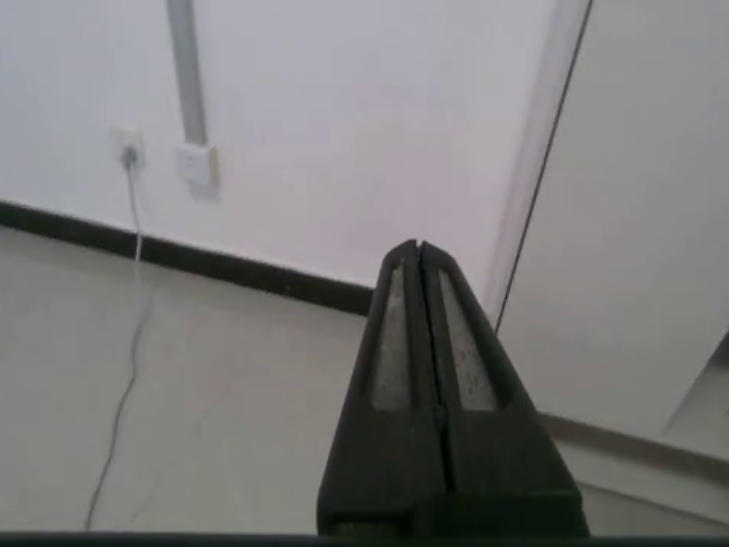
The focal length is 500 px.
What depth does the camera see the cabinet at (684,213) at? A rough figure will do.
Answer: About 17 in.
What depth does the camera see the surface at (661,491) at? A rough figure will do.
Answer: About 26 in.
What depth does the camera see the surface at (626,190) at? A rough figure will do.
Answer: About 17 in.
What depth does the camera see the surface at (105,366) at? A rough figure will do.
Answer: About 31 in.
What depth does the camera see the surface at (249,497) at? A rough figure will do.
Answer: About 25 in.
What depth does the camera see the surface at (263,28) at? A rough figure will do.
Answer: About 27 in.
